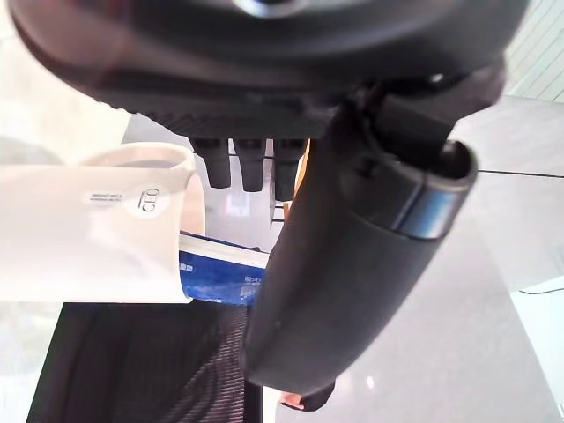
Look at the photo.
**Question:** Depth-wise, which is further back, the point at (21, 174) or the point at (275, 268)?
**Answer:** The point at (21, 174)

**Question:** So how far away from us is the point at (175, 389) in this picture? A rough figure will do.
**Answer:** Approximately 49 cm

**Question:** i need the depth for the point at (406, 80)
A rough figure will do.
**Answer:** Approximately 5 cm

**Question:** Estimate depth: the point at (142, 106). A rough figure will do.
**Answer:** Approximately 6 cm

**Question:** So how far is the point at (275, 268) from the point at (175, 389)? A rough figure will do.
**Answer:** Approximately 55 cm

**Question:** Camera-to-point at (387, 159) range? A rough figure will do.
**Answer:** Approximately 5 cm

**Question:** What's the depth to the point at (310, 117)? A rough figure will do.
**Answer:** Approximately 7 cm

